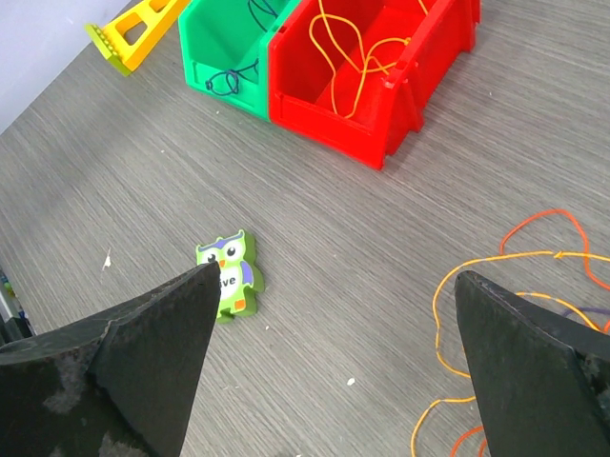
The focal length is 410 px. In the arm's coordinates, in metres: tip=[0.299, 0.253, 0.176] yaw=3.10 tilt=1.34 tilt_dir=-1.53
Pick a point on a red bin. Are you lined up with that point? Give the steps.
Red bin: at (385, 106)
Where the gripper would land if lowered vertically: (410, 347)
Offset right in the image ~ 0.006 m (measured parallel to the ground, though from here the point appears left of the landing spot)
Offset up in the image ~ 0.152 m
Image right, in the arm's axes = (cos(yaw), sin(yaw)) = (cos(3.10), sin(3.10)) = (-0.999, 0.042)
Image up, in the arm's axes = (-sin(yaw), cos(yaw)) = (-0.042, -0.999)
Move = offset right * image right + offset up * image up = 0.006 * (-0.999, 0.042) + 0.152 * (-0.042, -0.999) = (-0.012, -0.152) m
Goal = tip + move = (0.299, 0.253) + (-0.012, -0.152) = (0.287, 0.101) m
Length of the move = sqrt((-0.012)**2 + (-0.152)**2) = 0.152 m
Lined up (within 0.02 m)? 0.152 >= 0.02, so no
